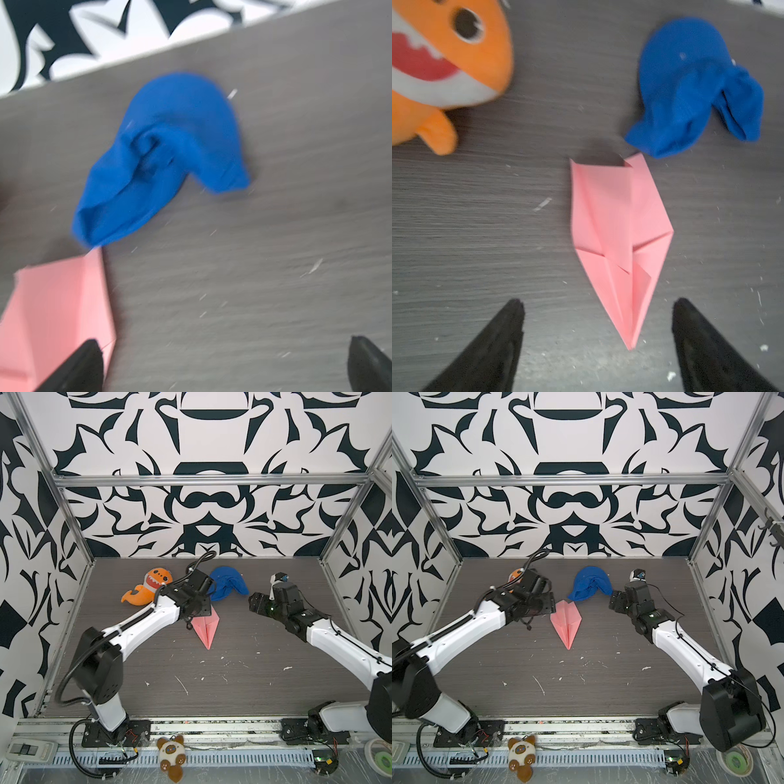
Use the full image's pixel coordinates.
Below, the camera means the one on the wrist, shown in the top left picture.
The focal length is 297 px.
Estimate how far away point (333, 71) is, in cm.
34.1
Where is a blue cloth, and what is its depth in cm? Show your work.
Pixel: (163, 161)
Edges: (86, 180), (236, 119)
Size in pixels = √((236 − 86)² + (180 − 119)²) = 162 px
Physical size ≈ 16.7 cm
Distance from the camera = focal length × physical size / size in pixels = 297 × 16.7 / 162 = 30.6 cm
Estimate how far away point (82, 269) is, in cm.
31.7
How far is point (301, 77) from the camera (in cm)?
35.0
